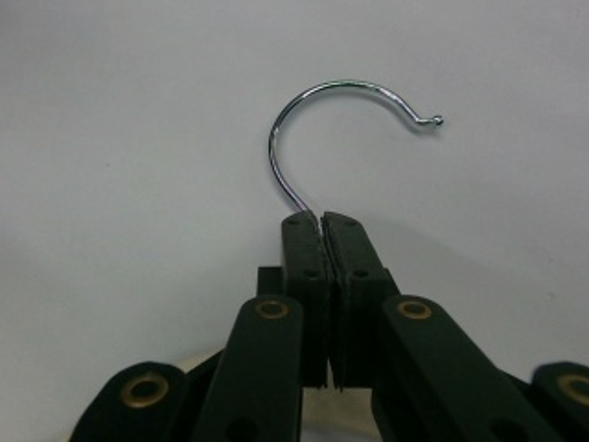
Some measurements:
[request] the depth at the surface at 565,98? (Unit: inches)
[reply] It's about 5.0in away.
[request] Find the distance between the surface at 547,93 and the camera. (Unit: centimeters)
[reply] Close to 12.9cm.
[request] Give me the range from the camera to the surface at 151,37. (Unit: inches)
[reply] It's roughly 5.7in from the lens.
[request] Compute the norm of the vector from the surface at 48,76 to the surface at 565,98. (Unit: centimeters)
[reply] My estimate is 17.6cm.
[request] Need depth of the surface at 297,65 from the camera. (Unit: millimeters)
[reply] It's 138mm away.
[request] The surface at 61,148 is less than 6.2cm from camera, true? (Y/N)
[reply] N
